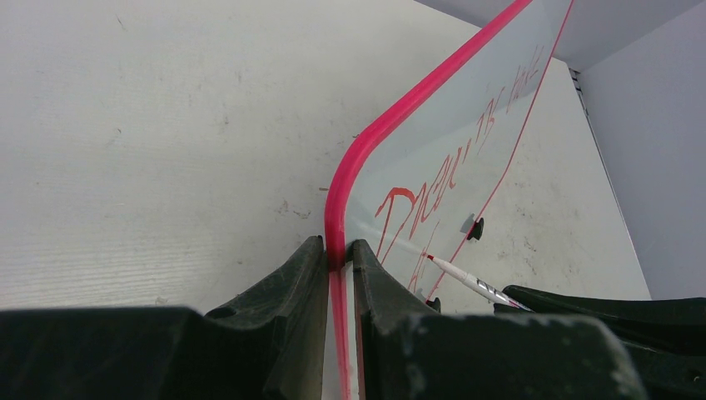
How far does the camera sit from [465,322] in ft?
0.109

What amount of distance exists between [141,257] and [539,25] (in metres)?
0.360

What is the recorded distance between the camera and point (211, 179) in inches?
13.59

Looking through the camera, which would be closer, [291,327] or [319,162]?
[291,327]

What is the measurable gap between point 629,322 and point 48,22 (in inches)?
20.50

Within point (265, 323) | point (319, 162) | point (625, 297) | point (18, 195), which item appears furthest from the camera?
point (625, 297)

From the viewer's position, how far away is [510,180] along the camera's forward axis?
595 mm

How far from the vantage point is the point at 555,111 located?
0.754 metres

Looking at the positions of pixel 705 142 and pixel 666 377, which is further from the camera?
pixel 705 142

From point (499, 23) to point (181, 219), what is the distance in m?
0.287

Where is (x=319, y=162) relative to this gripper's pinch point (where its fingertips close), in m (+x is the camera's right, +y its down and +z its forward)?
(-0.031, -0.066, 0.265)

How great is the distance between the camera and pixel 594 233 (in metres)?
0.680

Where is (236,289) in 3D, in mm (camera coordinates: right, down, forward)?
(-104, 77, 327)

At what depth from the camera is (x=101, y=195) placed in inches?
11.63

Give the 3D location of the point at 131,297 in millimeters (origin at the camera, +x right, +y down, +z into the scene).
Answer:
(-175, 74, 284)

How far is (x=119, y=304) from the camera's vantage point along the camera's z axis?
0.916ft

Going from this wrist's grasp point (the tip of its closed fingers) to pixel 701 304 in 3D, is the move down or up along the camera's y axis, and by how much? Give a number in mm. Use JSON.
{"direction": "down", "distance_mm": 47}

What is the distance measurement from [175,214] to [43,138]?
4.53 inches

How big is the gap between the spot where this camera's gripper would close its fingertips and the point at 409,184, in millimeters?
48

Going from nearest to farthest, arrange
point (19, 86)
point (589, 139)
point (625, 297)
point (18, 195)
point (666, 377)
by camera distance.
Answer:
1. point (666, 377)
2. point (18, 195)
3. point (19, 86)
4. point (625, 297)
5. point (589, 139)

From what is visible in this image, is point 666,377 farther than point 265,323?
Yes

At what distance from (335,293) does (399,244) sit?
64 mm

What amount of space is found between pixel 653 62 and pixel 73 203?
1.067m

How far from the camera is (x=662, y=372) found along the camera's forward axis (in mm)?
211

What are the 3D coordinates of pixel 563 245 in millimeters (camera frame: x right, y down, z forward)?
(365, 70, 614)

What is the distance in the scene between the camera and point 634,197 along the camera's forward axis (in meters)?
0.804

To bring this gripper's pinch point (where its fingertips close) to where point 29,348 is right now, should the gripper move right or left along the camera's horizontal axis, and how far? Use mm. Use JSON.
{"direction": "left", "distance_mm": 24}
